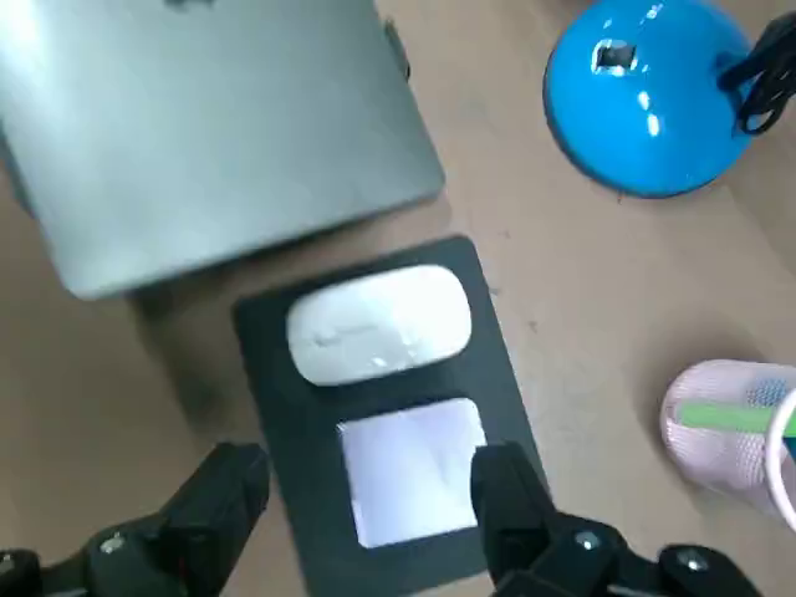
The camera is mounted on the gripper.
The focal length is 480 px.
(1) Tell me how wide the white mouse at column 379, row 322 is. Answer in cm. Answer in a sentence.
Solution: Edge to edge, the white mouse at column 379, row 322 spans 5.9 cm.
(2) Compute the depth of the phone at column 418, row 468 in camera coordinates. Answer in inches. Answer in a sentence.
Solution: In camera coordinates, the phone at column 418, row 468 has a depth of 11.3 in.
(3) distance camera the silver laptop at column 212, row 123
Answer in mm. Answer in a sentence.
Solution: The z-distance from the camera to the silver laptop at column 212, row 123 is 255 mm.
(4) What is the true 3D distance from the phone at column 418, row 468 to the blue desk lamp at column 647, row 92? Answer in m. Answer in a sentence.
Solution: A string stretched from the phone at column 418, row 468 to the blue desk lamp at column 647, row 92 would measure 0.282 m.
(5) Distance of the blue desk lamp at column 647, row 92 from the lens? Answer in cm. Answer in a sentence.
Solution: Measured from the camera, the blue desk lamp at column 647, row 92 is 31.3 cm away.
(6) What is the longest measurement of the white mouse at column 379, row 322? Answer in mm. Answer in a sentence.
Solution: The span of the white mouse at column 379, row 322 along its longest direction is 112 mm.
